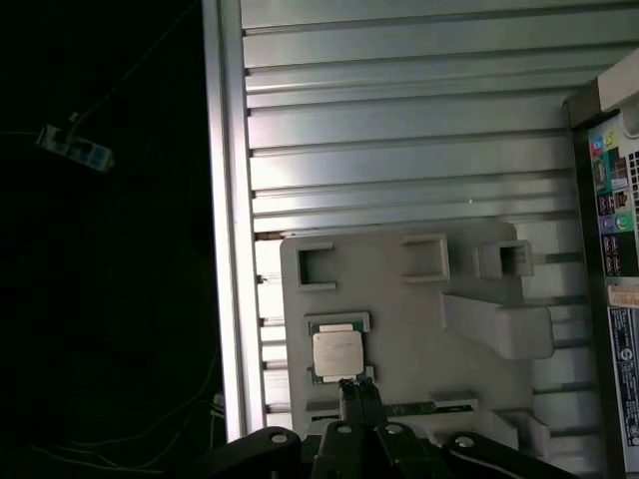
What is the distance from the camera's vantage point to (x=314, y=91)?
1.235 feet

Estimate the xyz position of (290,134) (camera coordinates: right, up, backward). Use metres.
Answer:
(-0.026, 0.107, -0.375)

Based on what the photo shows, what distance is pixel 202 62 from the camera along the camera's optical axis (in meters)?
1.210

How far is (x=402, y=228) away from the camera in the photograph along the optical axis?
0.369m

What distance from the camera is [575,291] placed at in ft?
1.186

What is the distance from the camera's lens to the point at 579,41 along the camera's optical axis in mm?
371

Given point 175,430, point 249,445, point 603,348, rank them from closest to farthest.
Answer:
point 249,445, point 603,348, point 175,430

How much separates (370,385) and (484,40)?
36.2cm

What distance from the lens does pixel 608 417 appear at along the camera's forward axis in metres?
0.340

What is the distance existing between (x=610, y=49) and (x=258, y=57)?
0.335m

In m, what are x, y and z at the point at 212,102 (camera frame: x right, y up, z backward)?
(-0.101, 0.138, -0.376)

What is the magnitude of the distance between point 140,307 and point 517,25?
115.8 centimetres

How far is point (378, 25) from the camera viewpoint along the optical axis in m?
0.378

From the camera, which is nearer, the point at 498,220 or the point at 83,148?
the point at 498,220

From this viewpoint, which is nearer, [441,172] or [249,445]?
[249,445]

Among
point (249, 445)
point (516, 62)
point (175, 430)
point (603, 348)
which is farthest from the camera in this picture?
point (175, 430)

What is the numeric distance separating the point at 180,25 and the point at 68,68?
14.68 inches

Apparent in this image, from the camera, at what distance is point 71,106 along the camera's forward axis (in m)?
1.209

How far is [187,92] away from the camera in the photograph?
1207 mm

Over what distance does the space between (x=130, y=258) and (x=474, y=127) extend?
1098mm

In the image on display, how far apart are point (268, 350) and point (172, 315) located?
0.916 m

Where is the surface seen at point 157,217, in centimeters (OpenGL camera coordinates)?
(-48.6, 9.1, -119.6)

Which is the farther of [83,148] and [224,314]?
[83,148]
